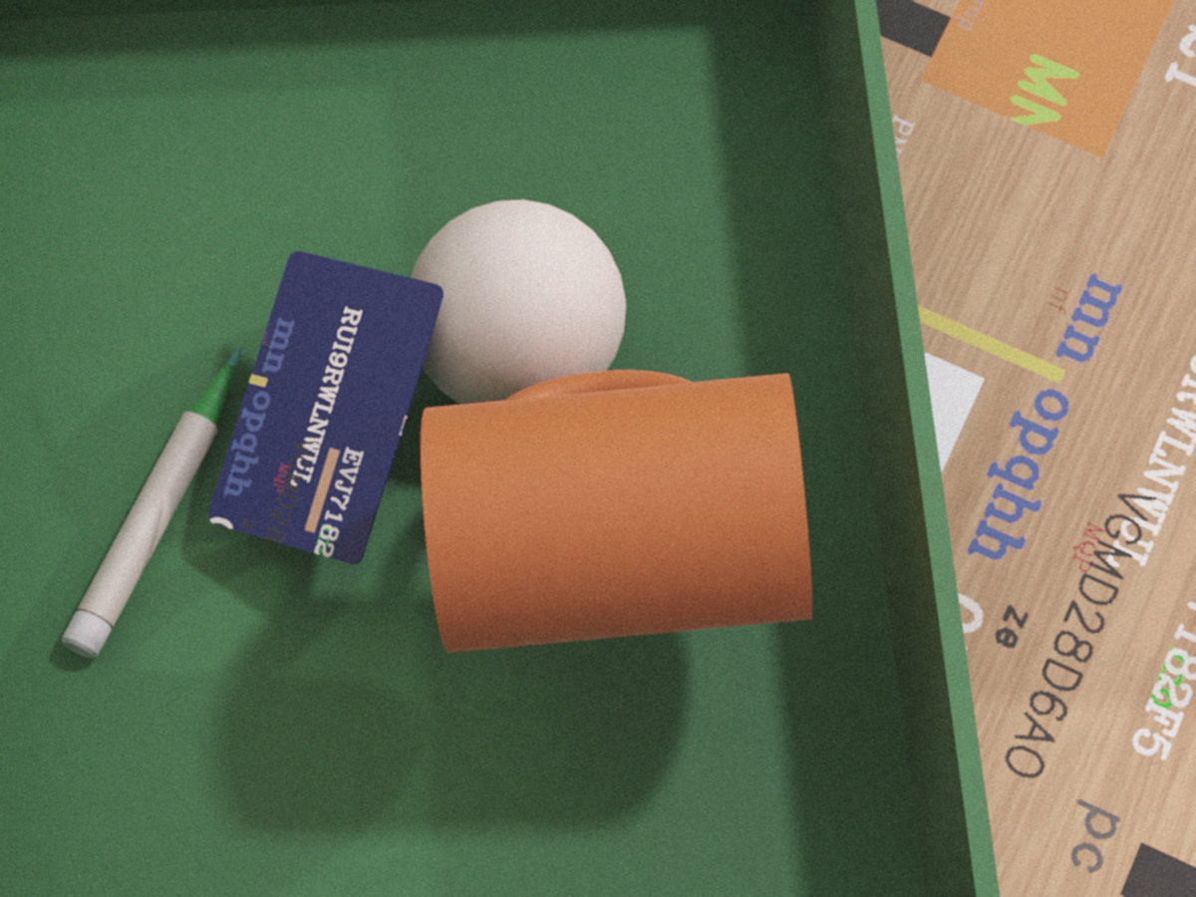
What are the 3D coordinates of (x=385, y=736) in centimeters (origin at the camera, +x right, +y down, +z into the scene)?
(-6.3, 8.5, 78.4)

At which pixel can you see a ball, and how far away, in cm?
[519, 301], 76.9 cm

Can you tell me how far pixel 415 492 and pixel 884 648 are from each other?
15.1cm

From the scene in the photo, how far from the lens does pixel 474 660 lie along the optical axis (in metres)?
0.79

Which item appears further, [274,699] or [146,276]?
[146,276]

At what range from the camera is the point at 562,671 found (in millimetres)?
794

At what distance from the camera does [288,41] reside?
2.864 feet

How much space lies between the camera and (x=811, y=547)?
0.81 m

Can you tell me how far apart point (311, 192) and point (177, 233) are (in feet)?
0.15

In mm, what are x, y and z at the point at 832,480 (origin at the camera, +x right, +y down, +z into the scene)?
(73, 10, 822)

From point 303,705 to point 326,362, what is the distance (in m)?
0.10

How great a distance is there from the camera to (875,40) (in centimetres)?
79.9

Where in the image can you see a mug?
(615, 509)

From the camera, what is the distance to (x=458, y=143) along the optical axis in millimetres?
861

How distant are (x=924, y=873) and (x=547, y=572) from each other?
163 mm

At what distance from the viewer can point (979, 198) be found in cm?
86.5

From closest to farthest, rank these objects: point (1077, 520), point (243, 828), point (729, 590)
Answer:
point (729, 590) < point (243, 828) < point (1077, 520)

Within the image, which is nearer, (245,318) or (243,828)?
(243,828)

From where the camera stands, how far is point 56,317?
2.727 ft
